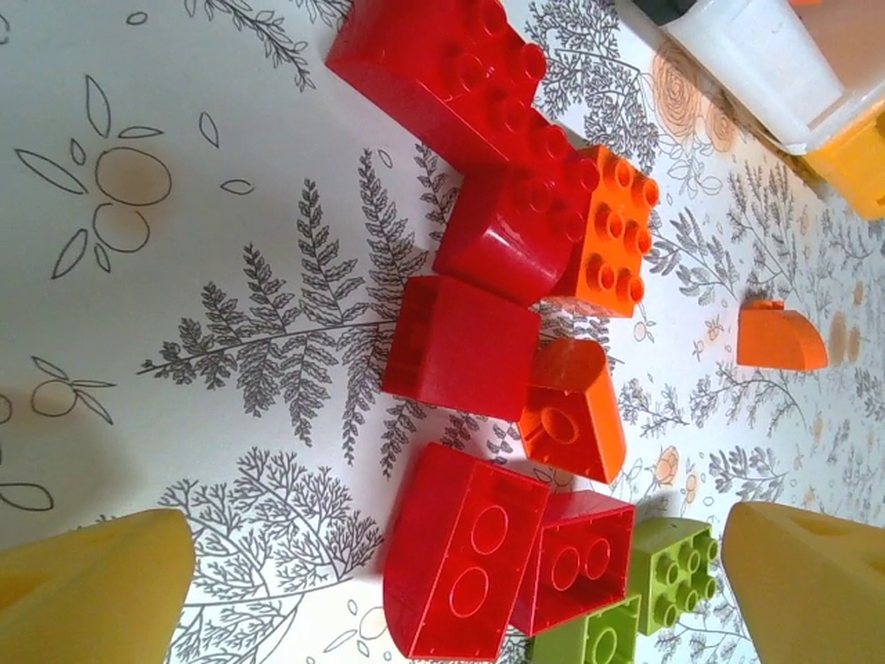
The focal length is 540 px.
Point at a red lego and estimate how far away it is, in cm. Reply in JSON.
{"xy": [465, 529], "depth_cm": 13.4}
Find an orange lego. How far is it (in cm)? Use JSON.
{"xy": [570, 422], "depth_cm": 15.7}
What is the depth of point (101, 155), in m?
0.099
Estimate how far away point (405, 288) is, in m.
0.142
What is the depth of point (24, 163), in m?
0.092
